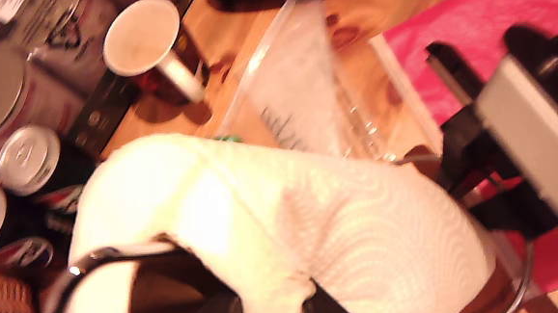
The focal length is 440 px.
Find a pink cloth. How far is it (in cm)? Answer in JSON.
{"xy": [471, 20], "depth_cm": 38.6}
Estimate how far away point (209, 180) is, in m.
0.101
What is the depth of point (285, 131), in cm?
41.8
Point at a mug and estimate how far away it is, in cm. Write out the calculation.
Pixel: (149, 48)
Edges: (123, 76), (191, 39)
Apparent size = sqrt((191 - 123)^2 + (76 - 39)^2) = 77 px
True size ≈ 7.4 cm
Distance = focal length * true size / apparent size = 440 * 7.4 / 77 = 42.3 cm
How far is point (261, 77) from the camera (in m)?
0.446
